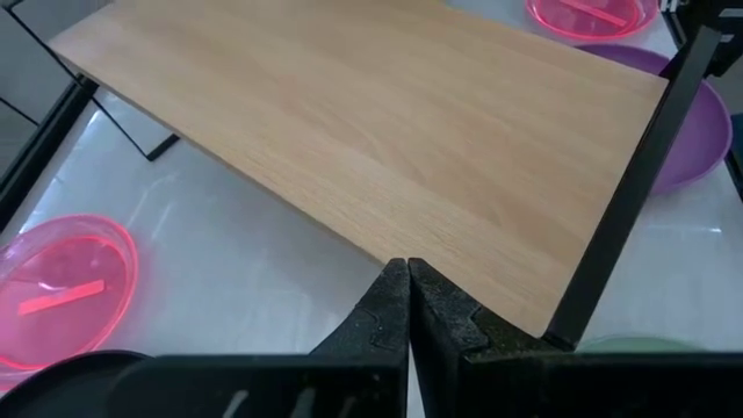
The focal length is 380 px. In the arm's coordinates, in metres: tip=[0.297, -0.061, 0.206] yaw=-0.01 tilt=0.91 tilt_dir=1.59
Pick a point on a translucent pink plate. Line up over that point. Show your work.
Translucent pink plate: pixel (67, 265)
Where the gripper would land: (402, 338)
Error right in the image: about -0.319 m
Error up in the image: about 0.107 m
Image right, in the arm's axes = (cos(yaw), sin(yaw)) = (cos(-0.01), sin(-0.01)) = (1.000, -0.010)
Image up, in the arm's axes = (-sin(yaw), cos(yaw)) = (0.010, 1.000)
Move = error right * image right + error up * image up = -0.319 * (1.000, -0.010) + 0.107 * (0.010, 1.000) = (-0.318, 0.110) m
New position = tip + move = (0.297, -0.061) + (-0.318, 0.110) = (-0.021, 0.049) m
Length of the move = sqrt((-0.318)^2 + 0.110^2) = 0.336 m
Lined up to begin with (within 0.02 m)? 0.336 >= 0.02, so no
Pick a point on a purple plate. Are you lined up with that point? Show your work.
Purple plate: pixel (700, 146)
Where the gripper would land: (402, 338)
Error right in the image: about 0.299 m
Error up in the image: about 0.204 m
Image right, in the arm's axes = (cos(yaw), sin(yaw)) = (cos(-0.01), sin(-0.01)) = (1.000, -0.010)
Image up, in the arm's axes = (-sin(yaw), cos(yaw)) = (0.010, 1.000)
Move = error right * image right + error up * image up = 0.299 * (1.000, -0.010) + 0.204 * (0.010, 1.000) = (0.301, 0.201) m
New position = tip + move = (0.297, -0.061) + (0.301, 0.201) = (0.598, 0.140) m
Length of the move = sqrt(0.301^2 + 0.201^2) = 0.362 m
Lined up (within 0.02 m)? 0.362 >= 0.02, so no
